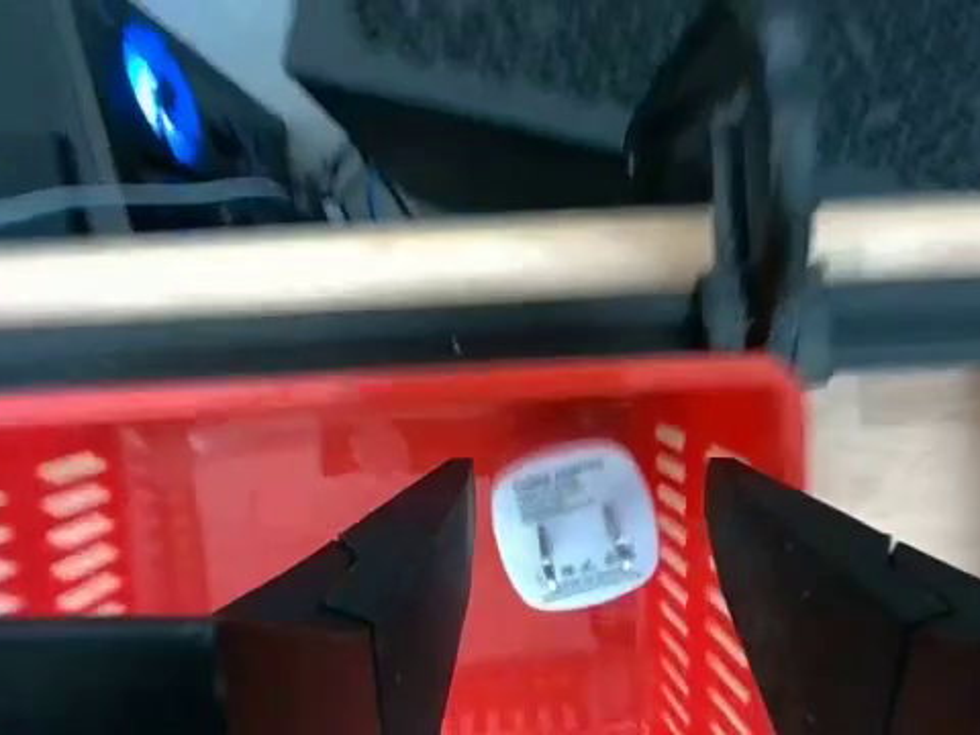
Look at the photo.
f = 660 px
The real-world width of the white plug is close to 2.9 centimetres.
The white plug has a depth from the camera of 11.8 centimetres.
